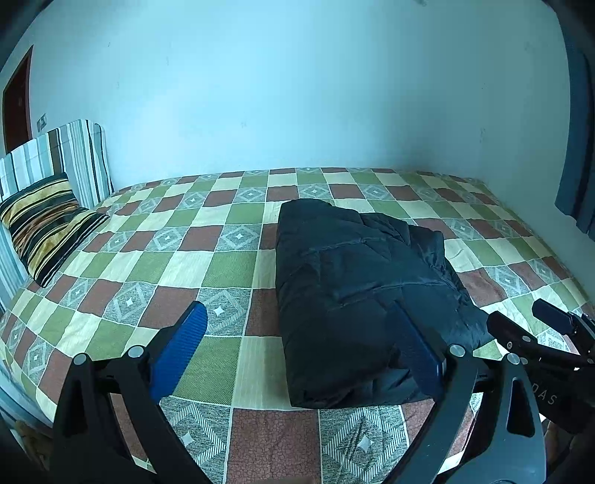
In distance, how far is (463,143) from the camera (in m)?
0.807

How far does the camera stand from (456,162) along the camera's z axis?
2.824ft

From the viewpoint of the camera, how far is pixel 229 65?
674 mm

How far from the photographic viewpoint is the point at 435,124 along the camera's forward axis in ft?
2.556

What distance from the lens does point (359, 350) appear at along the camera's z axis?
0.620 feet

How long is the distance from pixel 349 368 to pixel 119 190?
1278 mm

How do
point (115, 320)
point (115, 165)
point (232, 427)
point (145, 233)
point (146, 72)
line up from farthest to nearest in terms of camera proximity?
point (115, 165) > point (146, 72) > point (145, 233) > point (115, 320) > point (232, 427)

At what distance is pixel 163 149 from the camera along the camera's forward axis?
2.808ft

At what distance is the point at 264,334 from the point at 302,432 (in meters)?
0.152

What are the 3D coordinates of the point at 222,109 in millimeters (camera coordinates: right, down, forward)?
(-303, -530, 779)

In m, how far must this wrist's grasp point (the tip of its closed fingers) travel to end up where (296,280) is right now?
0.167

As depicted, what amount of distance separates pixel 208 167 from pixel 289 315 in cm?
85.3

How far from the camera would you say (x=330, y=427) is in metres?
0.192

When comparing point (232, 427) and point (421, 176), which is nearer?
point (232, 427)

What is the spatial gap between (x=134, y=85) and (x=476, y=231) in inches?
56.80

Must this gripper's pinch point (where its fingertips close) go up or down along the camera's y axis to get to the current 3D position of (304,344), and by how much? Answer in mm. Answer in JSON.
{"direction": "down", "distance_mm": 70}

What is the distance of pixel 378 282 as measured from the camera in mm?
254

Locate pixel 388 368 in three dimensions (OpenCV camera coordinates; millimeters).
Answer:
(82, 115, 173)

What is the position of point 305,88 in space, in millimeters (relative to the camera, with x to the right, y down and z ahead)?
(29, -581, 738)

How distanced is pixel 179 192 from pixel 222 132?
30.1 cm

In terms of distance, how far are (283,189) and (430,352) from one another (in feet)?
2.279

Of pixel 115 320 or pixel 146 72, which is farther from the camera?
pixel 146 72

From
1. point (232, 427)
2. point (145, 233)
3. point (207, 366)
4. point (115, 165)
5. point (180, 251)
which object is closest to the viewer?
point (232, 427)

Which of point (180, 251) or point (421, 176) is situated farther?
point (421, 176)

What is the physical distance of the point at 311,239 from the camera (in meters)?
0.342

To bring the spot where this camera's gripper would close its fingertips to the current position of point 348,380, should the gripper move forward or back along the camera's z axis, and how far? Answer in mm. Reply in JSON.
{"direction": "forward", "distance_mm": 46}

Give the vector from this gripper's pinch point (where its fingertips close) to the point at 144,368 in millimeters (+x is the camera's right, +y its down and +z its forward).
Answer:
(-54, 10, -72)
